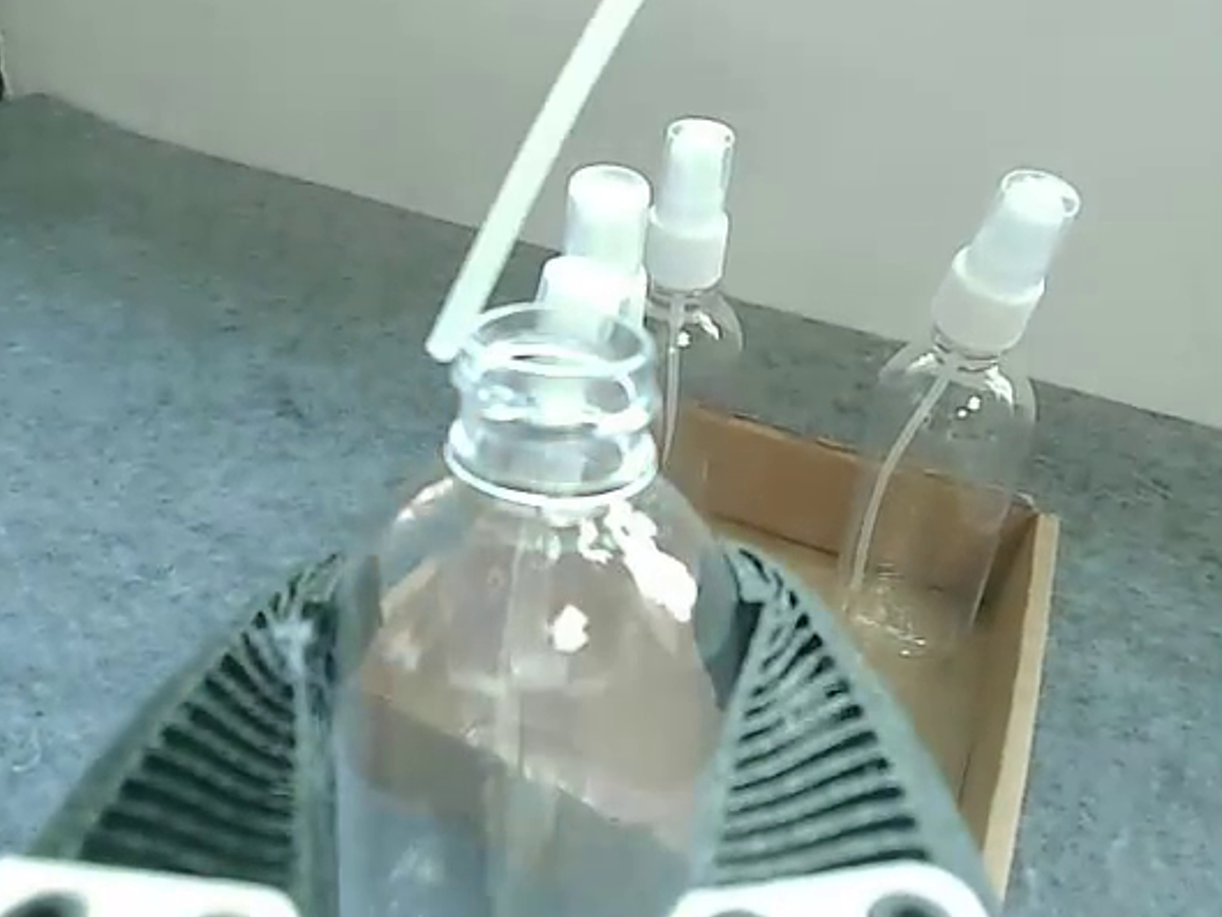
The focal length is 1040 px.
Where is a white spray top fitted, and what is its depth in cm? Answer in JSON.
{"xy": [989, 294], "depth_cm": 24.7}
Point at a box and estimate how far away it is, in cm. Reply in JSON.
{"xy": [779, 495], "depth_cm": 34.2}
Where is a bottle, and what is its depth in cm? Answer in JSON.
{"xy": [952, 414], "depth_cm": 27.1}
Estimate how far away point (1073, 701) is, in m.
0.298
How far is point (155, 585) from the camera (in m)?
0.320
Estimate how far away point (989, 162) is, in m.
0.426
